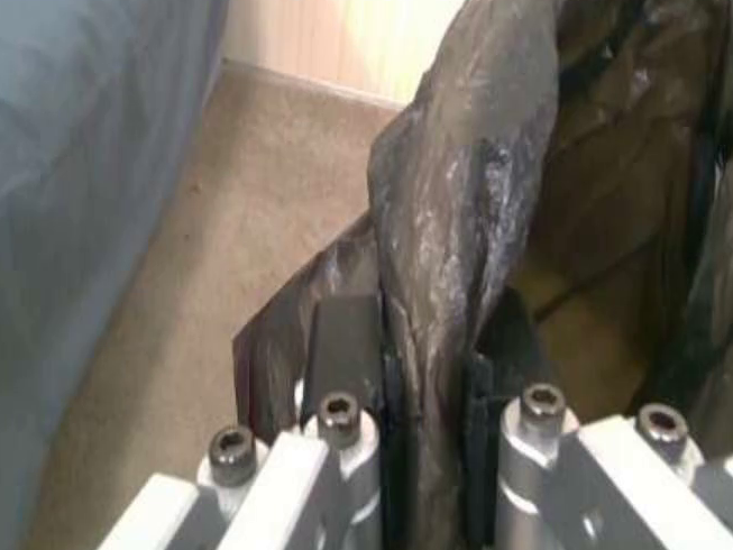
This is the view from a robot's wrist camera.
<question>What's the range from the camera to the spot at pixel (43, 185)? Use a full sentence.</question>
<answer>The distance from the camera to the spot at pixel (43, 185) is 320mm.</answer>
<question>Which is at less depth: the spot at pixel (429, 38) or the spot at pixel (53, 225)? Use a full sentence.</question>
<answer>When the spot at pixel (429, 38) and the spot at pixel (53, 225) are compared by distance to the camera, the closer is the spot at pixel (53, 225).</answer>
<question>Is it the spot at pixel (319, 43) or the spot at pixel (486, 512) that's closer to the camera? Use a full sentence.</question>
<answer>Measured from the camera, the closer of the spot at pixel (319, 43) and the spot at pixel (486, 512) is the spot at pixel (486, 512).</answer>
